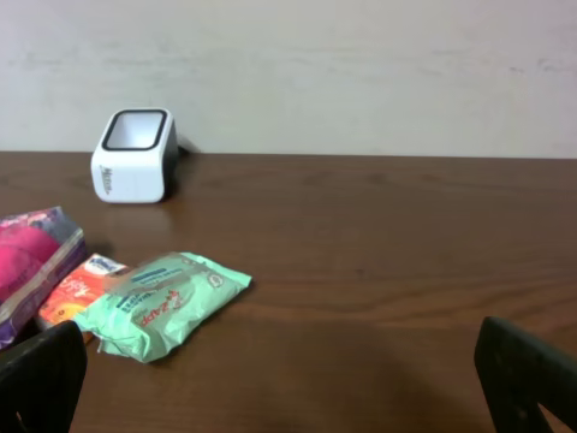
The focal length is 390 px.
**Question:** If a rail moved the gripper sideways until it reached the package at 161,298, would it carry the gripper right or left in the camera image?
**Answer:** left

**Question:** To centre the package at 161,298 in the shot, which way should the camera pan, left or right?
**Answer:** left

**Question:** Which side of the photo is the packet at 78,290 on, right or left?
**Answer:** left

